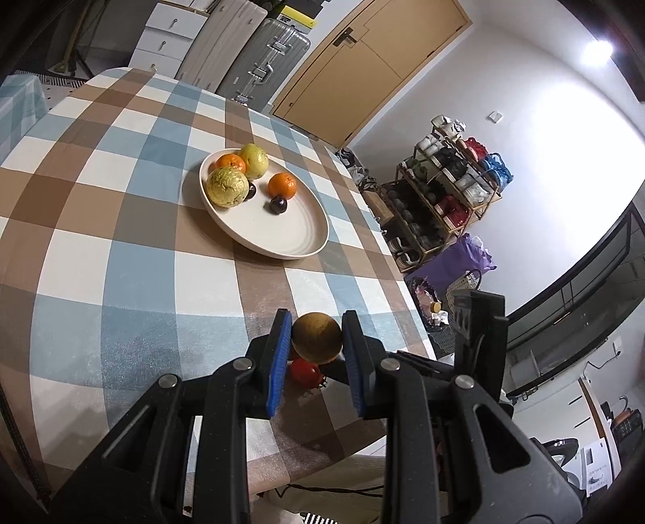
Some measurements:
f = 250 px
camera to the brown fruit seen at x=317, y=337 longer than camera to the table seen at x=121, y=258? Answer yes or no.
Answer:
No
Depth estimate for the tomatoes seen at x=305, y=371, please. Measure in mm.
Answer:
230 millimetres, roughly.
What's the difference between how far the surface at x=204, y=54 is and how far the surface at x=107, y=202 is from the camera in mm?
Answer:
Approximately 828 millimetres.
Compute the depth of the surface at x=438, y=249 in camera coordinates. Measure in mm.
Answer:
Around 1779 millimetres.
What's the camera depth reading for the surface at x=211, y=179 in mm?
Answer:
The surface at x=211, y=179 sits about 287 millimetres away.
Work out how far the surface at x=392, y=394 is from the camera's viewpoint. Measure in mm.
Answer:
It's 65 millimetres away.
